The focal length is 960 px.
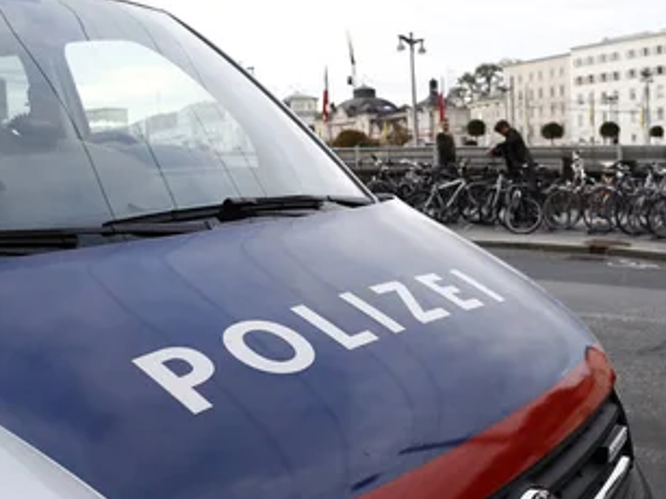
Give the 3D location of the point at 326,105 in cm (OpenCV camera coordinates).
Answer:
(-22, -541, 3656)

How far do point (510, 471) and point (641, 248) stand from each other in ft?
39.6

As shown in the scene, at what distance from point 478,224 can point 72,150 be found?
15208 mm

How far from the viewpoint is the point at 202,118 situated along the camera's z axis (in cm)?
273

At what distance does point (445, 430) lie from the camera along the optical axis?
5.07 feet

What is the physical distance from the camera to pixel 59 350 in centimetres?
144

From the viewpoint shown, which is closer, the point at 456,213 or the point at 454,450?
the point at 454,450

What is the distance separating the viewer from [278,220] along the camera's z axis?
222cm

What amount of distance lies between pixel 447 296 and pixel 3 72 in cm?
116

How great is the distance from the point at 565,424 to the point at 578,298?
769cm

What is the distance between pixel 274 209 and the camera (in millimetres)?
2329

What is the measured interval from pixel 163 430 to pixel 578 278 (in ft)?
32.4

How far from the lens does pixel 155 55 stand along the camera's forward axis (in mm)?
2889

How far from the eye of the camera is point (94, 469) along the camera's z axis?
4.06 feet

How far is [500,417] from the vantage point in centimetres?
165

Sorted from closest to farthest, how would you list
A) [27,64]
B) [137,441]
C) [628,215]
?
[137,441], [27,64], [628,215]

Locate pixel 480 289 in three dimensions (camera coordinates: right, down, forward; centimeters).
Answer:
(33, 9, 213)

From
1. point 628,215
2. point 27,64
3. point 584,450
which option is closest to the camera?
point 584,450

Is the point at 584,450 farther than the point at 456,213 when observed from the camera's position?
No

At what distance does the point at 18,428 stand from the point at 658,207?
46.3ft

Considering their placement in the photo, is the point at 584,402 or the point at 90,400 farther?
the point at 584,402

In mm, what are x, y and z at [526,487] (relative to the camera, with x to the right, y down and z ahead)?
(327, 403, 1595)

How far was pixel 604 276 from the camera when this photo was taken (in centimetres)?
1088
